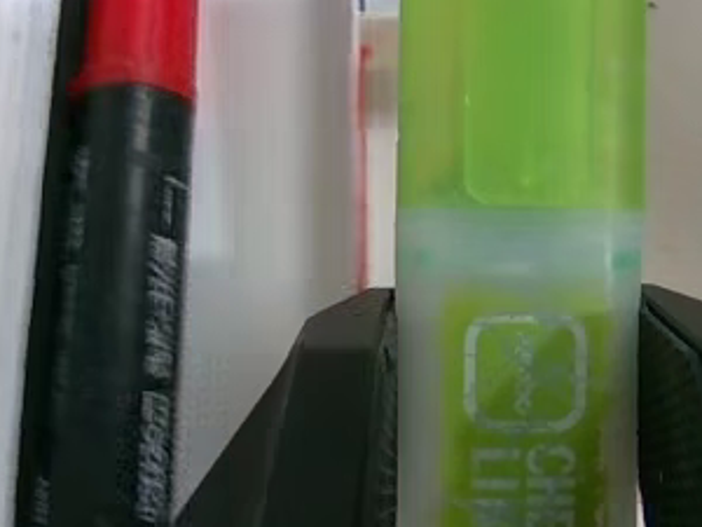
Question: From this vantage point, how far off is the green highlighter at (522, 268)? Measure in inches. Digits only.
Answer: 3.3

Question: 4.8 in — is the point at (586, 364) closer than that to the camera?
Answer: yes

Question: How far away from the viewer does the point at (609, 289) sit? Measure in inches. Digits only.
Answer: 3.3

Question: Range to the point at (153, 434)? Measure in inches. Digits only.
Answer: 5.0

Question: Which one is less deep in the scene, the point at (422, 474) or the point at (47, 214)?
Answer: point at (422, 474)

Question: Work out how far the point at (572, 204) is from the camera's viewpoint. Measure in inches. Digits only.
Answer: 3.3

